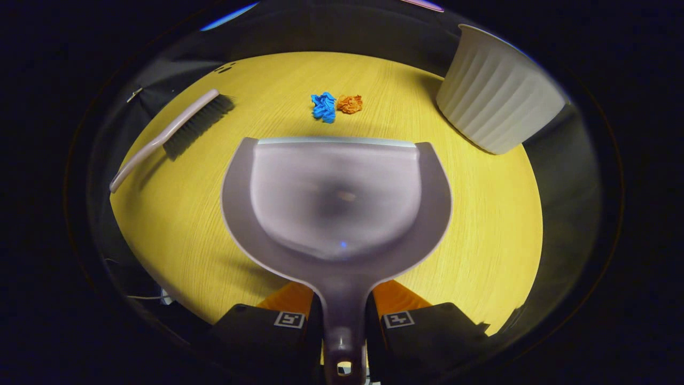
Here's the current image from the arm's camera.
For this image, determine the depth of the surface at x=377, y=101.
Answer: Approx. 9.4in
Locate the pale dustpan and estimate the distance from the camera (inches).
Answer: x=335, y=197, 6.6in
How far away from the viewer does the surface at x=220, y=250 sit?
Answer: Approx. 5.7in
